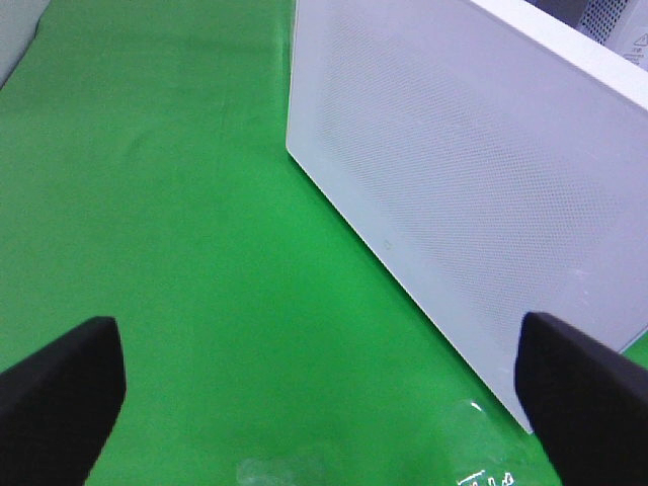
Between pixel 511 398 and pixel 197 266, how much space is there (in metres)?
0.27

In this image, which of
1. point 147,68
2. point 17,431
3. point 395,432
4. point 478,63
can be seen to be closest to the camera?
point 17,431

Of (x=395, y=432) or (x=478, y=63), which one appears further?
(x=395, y=432)

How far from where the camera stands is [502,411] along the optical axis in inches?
14.44

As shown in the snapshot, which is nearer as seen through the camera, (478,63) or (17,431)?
(17,431)

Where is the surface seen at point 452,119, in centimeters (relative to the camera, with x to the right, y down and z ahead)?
(7.8, -6.1, 30.2)

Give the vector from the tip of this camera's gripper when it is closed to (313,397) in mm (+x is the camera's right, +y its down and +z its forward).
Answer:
(-6, 96, 242)

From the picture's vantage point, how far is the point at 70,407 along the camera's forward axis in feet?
0.32

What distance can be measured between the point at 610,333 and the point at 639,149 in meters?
0.10

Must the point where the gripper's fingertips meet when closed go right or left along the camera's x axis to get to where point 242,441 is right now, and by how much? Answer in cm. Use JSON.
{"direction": "left", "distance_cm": 5.4}

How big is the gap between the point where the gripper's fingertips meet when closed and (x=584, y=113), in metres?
0.18

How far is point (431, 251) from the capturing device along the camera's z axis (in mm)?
367

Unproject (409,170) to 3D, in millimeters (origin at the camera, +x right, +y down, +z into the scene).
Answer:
(62, -36, 355)

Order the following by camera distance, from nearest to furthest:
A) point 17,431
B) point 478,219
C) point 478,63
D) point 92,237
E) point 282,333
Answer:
point 17,431 < point 478,63 < point 478,219 < point 282,333 < point 92,237

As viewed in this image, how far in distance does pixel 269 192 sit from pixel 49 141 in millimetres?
239

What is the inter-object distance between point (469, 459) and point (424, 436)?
3.2cm

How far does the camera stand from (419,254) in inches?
15.08

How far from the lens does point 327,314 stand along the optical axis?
40.9 cm

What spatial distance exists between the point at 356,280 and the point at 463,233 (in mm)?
129

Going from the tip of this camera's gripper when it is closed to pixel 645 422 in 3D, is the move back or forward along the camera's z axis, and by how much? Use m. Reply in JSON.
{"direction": "back", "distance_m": 0.042}

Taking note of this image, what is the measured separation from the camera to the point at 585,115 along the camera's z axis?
23.0cm

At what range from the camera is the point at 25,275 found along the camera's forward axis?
41.4 centimetres

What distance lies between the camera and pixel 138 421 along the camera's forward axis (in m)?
0.34

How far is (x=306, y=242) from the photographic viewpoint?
0.46 metres

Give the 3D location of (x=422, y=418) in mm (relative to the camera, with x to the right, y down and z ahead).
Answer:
(72, 141, 359)

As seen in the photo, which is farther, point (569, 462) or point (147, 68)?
point (147, 68)

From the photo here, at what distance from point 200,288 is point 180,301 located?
0.76 inches
